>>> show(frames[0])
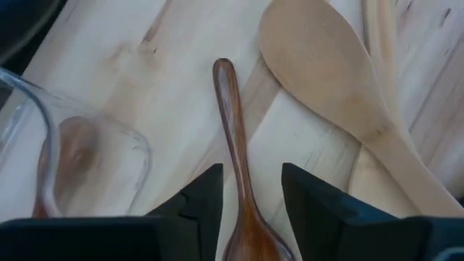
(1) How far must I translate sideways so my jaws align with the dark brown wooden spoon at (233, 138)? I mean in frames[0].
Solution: 1.0 cm left
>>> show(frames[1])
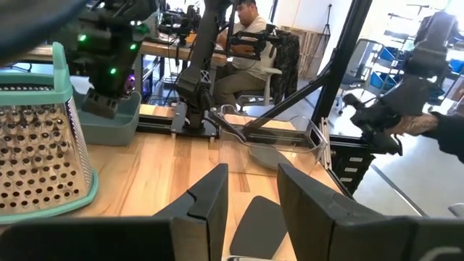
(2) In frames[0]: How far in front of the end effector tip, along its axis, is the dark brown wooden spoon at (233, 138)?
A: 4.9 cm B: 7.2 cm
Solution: B: 7.2 cm
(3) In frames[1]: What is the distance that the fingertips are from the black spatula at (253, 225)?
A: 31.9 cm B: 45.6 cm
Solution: A: 31.9 cm
